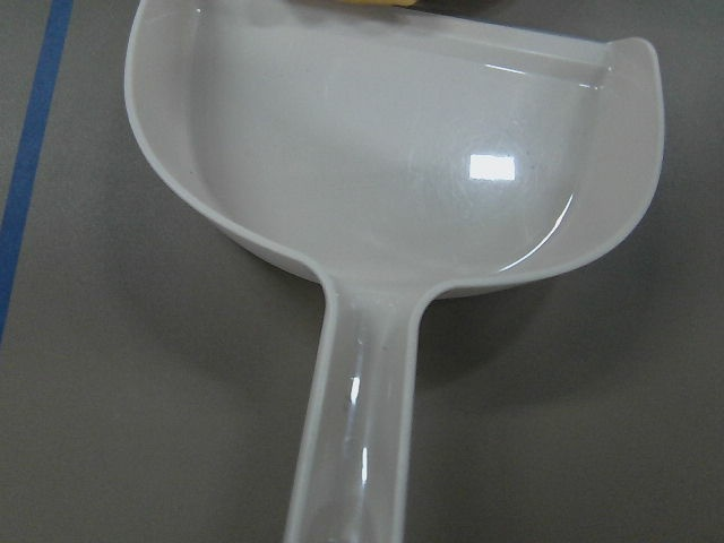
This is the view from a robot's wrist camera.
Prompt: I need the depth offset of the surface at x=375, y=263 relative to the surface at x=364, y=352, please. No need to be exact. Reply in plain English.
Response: Behind the surface at x=364, y=352, at a greater camera distance, sits the surface at x=375, y=263, by 2in.

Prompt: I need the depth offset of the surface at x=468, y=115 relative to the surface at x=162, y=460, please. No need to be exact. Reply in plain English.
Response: Behind the surface at x=162, y=460, at a greater camera distance, sits the surface at x=468, y=115, by 2in.

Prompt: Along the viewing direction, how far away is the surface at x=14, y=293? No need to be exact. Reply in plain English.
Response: From where the picture was taken, the surface at x=14, y=293 is about 9in away.

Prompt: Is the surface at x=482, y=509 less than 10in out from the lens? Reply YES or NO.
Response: YES

